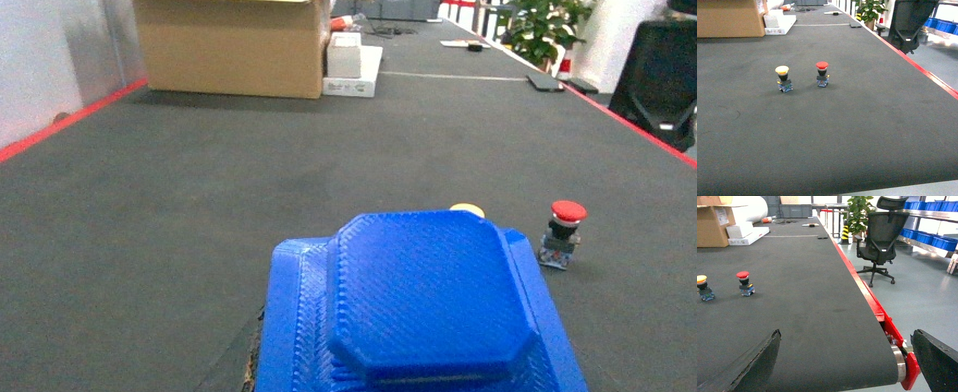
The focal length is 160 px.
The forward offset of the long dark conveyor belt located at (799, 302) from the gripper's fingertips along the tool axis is 378 mm.
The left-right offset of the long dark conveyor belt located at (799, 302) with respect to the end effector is 116 mm to the left.
